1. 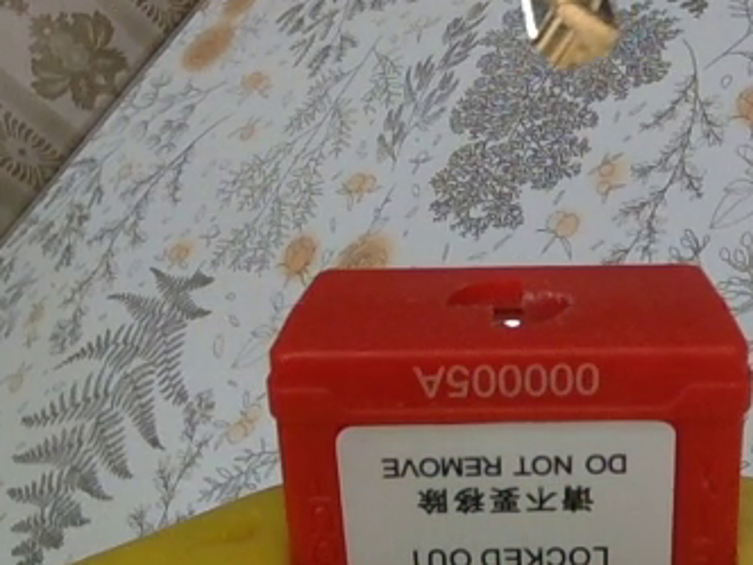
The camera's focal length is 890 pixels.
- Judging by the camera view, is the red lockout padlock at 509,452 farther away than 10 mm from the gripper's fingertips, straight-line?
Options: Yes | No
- Yes
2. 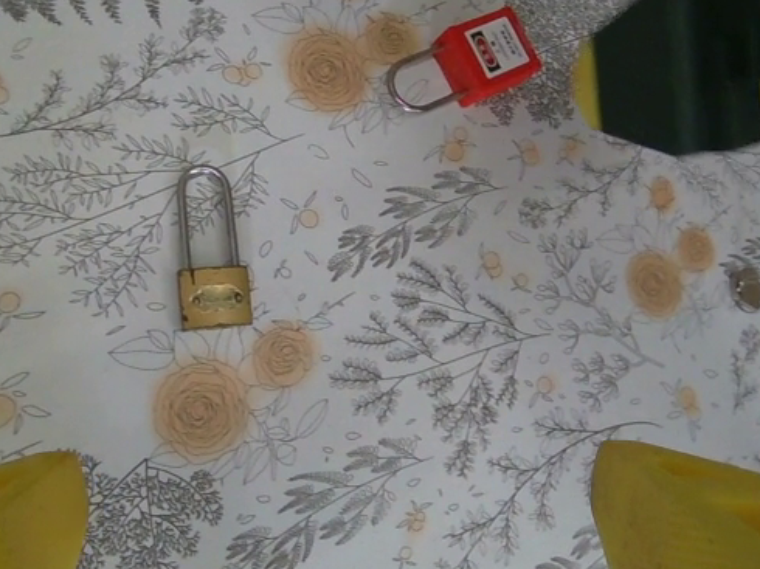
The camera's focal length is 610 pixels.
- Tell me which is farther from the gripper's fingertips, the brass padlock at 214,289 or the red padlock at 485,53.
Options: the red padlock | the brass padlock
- the red padlock
